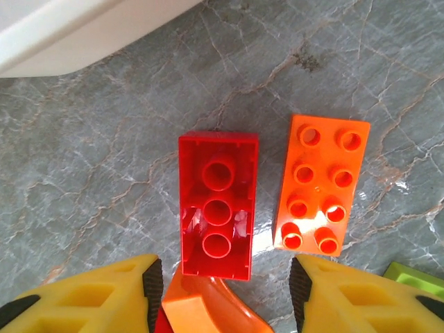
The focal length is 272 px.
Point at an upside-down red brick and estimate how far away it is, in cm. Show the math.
Pixel: (217, 205)
Endpoints: (180, 203), (254, 206)
Size in the image = √((254 − 180)² + (206 − 203)²) = 74 px
Actual size ≈ 3.1 cm
Depth = focal length × actual size / size in the image = 272 × 3.1 / 74 = 11.4 cm
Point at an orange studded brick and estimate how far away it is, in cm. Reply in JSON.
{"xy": [321, 184], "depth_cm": 11.7}
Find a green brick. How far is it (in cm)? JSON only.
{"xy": [416, 277], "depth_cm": 12.6}
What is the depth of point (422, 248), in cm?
13.0
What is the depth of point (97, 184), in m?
0.142
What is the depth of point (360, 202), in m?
0.128
